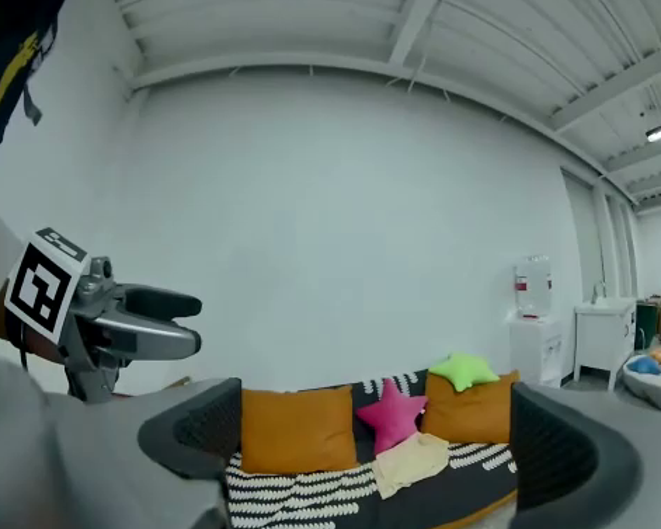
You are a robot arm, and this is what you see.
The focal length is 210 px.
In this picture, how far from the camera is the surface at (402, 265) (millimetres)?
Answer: 1289 mm, roughly.
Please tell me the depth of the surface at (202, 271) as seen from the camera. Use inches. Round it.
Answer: Around 45 in.
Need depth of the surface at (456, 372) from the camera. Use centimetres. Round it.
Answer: Estimated at 99 cm.
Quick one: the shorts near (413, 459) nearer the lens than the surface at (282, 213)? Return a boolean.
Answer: true
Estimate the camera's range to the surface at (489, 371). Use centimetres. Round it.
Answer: About 94 cm from the camera.
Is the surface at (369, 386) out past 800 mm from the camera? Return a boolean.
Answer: true
